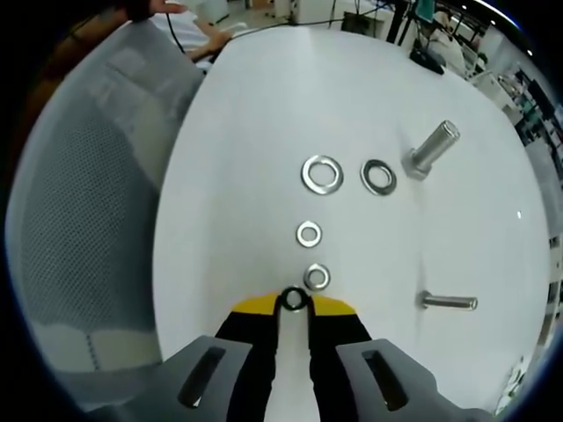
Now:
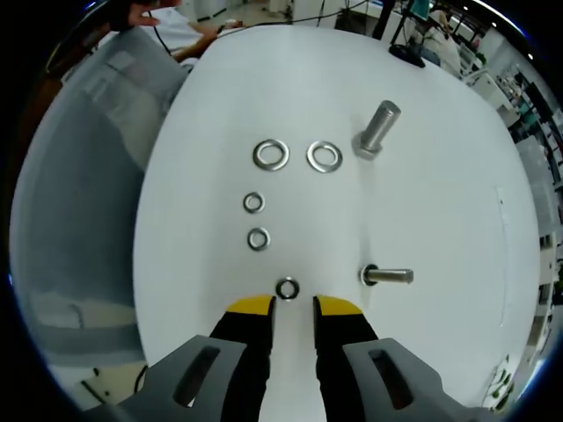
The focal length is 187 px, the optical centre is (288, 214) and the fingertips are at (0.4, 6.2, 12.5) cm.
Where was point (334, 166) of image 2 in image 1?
[389, 188]
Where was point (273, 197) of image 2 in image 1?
[329, 224]
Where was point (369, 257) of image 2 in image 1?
[424, 282]
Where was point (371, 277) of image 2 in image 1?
[428, 303]
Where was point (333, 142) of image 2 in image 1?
[385, 162]
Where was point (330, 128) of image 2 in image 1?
[377, 146]
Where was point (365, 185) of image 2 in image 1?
[418, 208]
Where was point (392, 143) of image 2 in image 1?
[440, 163]
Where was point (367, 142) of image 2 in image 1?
[419, 162]
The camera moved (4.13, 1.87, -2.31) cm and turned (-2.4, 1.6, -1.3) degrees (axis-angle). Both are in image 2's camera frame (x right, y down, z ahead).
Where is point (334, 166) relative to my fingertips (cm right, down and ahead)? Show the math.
In image 1: (389, 188)
Lens distortion: too large to triangulate
Depth by eye: about 17.0 cm
Right of the camera: about 4.4 cm
Down from the camera: about -4.6 cm
From the fingertips = (right, down, depth) - fingertips = (4.4, -4.6, 17.0) - (0.4, 6.2, 12.5) = (4.0, -10.8, 4.5) cm
If I closed now, would that point be between the fingertips? no
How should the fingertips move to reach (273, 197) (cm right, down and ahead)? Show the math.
In image 1: (329, 224)
Lens distortion: small
Corrected for the turn = (329, 224) rotated by (2.4, -1.6, 1.3) degrees = (323, 217)
Shift in x = 323 - 273 = 50 px
Pixels from centre = 323 - 288 = 35 px
Depth = (focal length * move right - pixels from centre * move ahead) / shift = (187 * 4.13 - 35 * (-2.31)) / 50 = (772.31 - (-80.85)) / 50 = 853.16 / 50 = 17.1 cm
Right of the camera = (x - centre x) * depth / focal length = (273 - 288) * 17.1 / 187 = -1.4 cm
Down from the camera = (y - centre y) * depth / focal length = (197 - 214) * 17.1 / 187 = -1.6 cm
From the fingertips = (right, down, depth) - fingertips = (-1.4, -1.6, 17.1) - (0.4, 6.2, 12.5) = (-1.8, -7.8, 4.6) cm
If I closed now, would that point be between the fingertips? no
